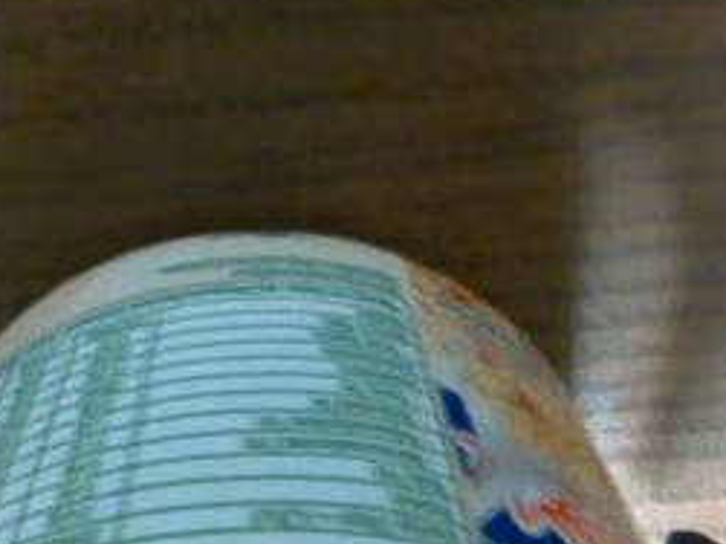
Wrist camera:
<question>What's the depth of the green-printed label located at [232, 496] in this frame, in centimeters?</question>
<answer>The green-printed label located at [232, 496] sits about 6.0cm away.</answer>
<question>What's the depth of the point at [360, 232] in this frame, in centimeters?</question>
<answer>The point at [360, 232] sits about 8.9cm away.</answer>
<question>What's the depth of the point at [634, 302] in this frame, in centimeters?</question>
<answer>The point at [634, 302] sits about 9.6cm away.</answer>
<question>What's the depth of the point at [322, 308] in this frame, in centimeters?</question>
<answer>The point at [322, 308] sits about 7.8cm away.</answer>
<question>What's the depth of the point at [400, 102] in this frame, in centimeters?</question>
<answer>The point at [400, 102] sits about 8.4cm away.</answer>
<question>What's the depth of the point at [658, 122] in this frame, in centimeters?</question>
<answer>The point at [658, 122] sits about 8.7cm away.</answer>
